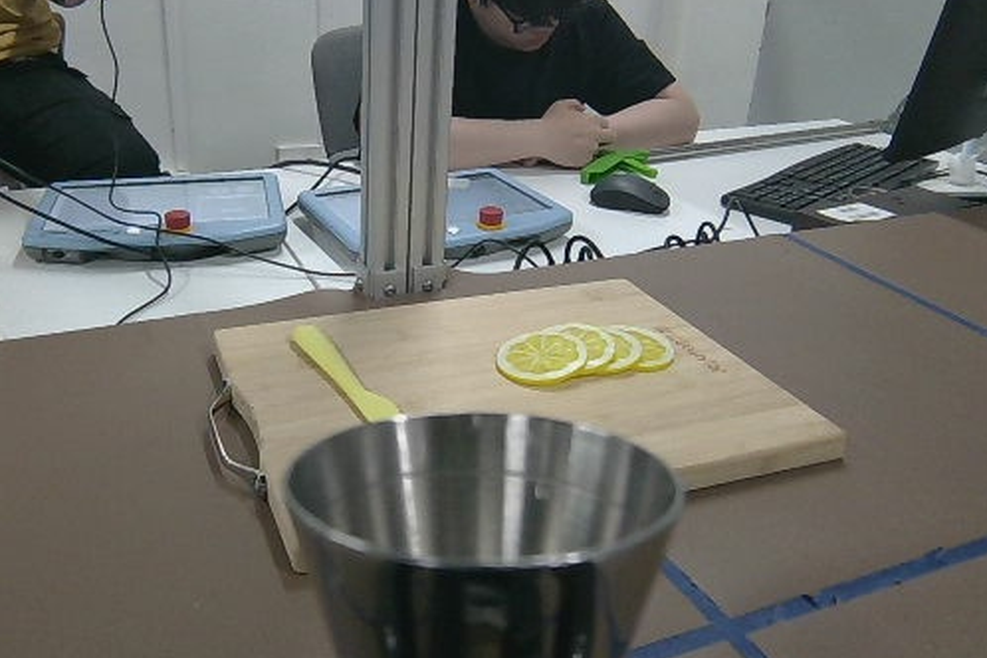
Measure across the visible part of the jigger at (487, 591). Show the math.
Real size ≈ 3.7 cm
Edges: (318, 591), (647, 591)
Apparent size = 647 - 318 = 329 px
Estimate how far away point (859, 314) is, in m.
0.727
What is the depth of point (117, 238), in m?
1.029
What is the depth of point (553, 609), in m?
0.094
